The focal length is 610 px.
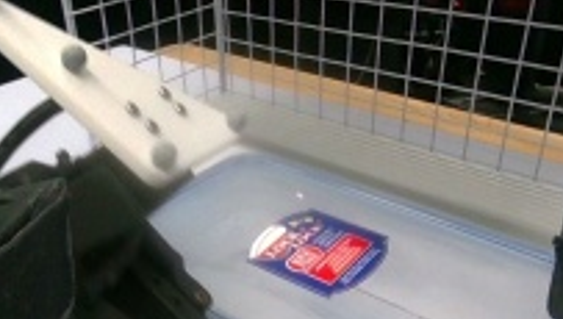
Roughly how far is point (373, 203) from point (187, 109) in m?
0.136

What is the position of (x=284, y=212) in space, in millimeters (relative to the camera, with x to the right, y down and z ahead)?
(1, 26, 290)

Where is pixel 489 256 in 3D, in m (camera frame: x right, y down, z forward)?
(0.088, 0.041, 0.258)

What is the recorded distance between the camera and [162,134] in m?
0.167

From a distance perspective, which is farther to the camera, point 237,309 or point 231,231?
point 231,231

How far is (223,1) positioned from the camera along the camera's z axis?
0.559m

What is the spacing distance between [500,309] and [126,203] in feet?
0.476

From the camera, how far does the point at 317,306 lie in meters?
0.232

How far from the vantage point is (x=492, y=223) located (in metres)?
0.381

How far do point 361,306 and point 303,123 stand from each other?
0.964ft

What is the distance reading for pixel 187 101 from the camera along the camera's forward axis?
0.614 feet

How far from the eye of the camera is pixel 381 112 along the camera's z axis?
1.855 ft

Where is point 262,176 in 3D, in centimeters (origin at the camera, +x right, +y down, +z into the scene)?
(-1.1, 0.9, 32.2)

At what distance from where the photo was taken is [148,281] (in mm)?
208

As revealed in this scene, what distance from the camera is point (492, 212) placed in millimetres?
393

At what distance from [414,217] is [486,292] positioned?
0.054 m

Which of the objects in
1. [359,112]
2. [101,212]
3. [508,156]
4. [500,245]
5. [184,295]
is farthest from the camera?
[359,112]

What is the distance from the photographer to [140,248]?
0.212 meters

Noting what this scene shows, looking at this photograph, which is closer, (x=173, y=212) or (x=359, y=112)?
(x=173, y=212)

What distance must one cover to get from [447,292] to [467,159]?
25.2cm

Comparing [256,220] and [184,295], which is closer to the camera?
[184,295]

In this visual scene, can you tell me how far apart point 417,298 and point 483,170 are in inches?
8.84

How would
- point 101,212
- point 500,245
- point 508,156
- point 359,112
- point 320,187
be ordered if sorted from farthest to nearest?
1. point 359,112
2. point 508,156
3. point 320,187
4. point 500,245
5. point 101,212
